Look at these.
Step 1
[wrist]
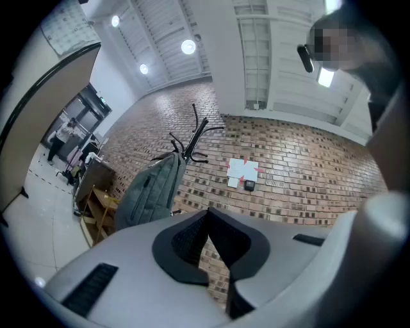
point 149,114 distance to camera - 2231 mm.
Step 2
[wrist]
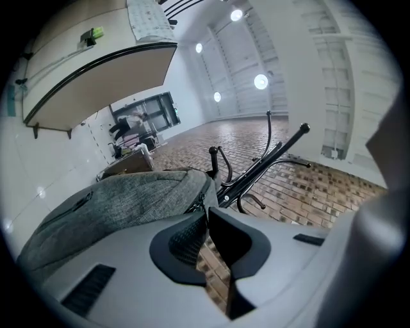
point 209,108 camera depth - 4991 mm.
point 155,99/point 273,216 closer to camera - Point 273,216.
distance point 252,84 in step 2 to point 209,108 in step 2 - 2542 mm.
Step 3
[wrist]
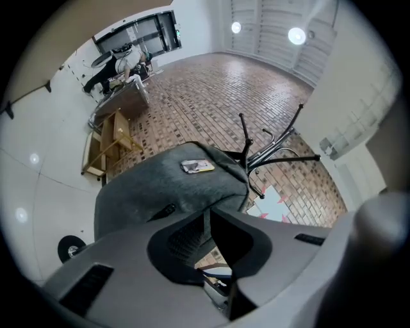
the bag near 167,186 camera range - 150 mm.
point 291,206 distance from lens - 578 mm.
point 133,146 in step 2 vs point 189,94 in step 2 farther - Point 189,94 in step 2.
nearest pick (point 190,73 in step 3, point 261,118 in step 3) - Point 261,118 in step 3.
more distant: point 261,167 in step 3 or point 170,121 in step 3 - Point 170,121 in step 3.
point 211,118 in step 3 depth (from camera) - 1053 mm.
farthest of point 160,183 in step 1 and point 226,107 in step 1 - Point 226,107 in step 1.
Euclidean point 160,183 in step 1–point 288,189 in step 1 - 932 mm.
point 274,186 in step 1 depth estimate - 707 mm.
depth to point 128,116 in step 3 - 1113 mm.
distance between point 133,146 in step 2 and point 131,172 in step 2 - 1803 mm.
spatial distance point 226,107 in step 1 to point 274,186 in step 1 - 1160 mm.
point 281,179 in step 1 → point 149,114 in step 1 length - 3014 mm.
